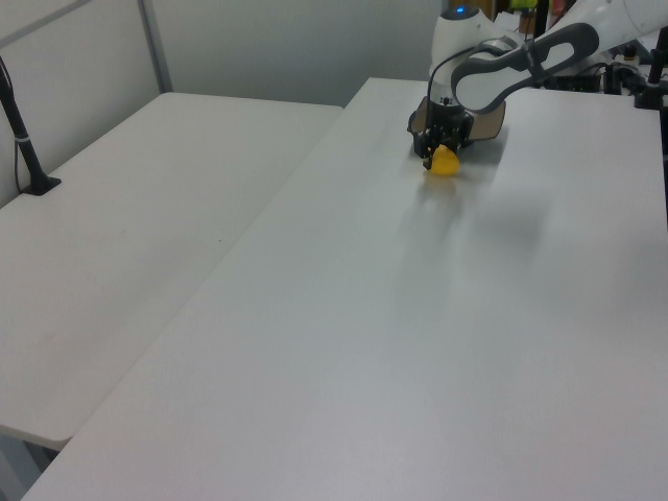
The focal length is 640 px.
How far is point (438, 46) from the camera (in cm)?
118.4
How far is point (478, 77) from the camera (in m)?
1.090
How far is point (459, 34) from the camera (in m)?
1.150
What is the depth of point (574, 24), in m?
0.988
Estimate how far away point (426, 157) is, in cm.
137.6
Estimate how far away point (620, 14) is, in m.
0.963
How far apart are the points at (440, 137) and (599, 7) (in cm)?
42.7
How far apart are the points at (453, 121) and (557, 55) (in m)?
0.308
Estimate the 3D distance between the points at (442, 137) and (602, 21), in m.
0.422
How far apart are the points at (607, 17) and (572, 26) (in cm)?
5.2
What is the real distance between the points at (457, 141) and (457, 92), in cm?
27.1
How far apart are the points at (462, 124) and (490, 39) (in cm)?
24.8
